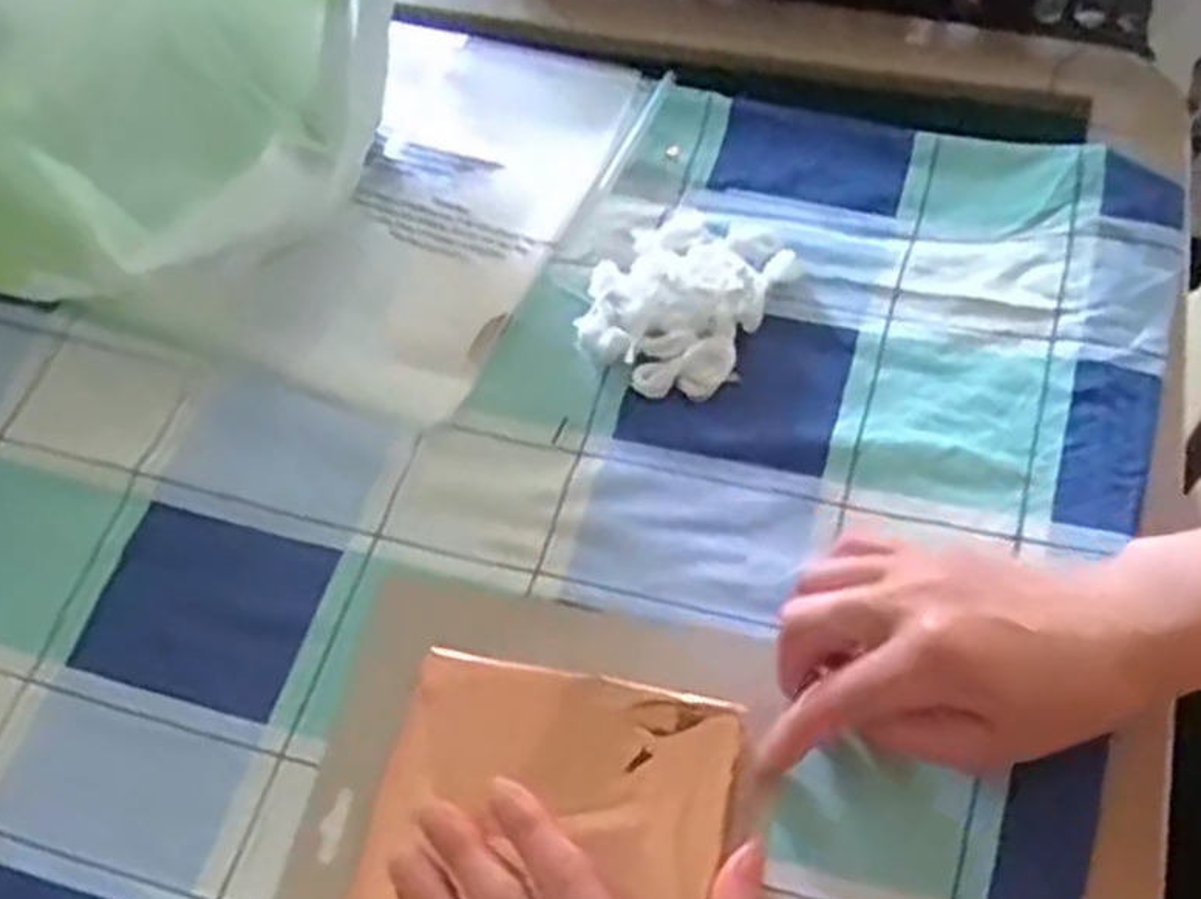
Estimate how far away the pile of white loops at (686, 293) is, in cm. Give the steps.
Edge pixels: (743, 223), (637, 394)
Physical span: about 8.5 cm
Apparent span = sqrt((743 - 637)^2 + (394 - 223)^2) = 201 px
Focal length: about 1170 px
Depth = focal length * physical span / apparent span = 1170 * 8.5 / 201 = 49.5 cm
